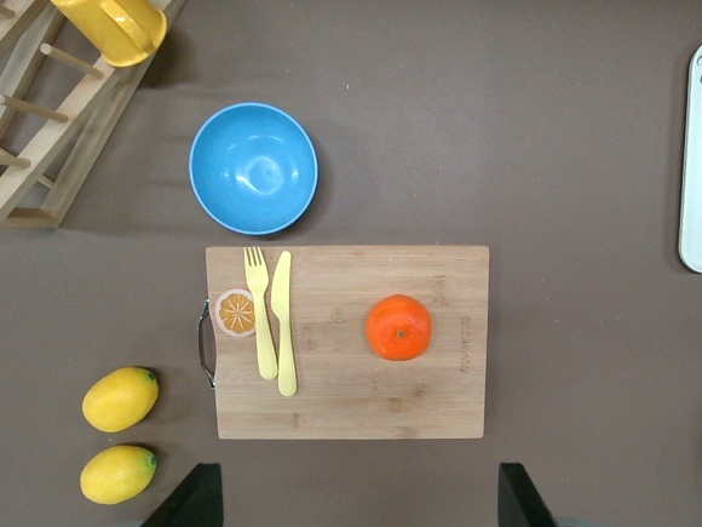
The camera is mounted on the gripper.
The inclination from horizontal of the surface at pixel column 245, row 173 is 17°.
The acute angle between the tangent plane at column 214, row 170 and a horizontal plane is 49°.
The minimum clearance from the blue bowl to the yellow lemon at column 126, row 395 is 19.9 cm.
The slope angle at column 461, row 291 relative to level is 1°.
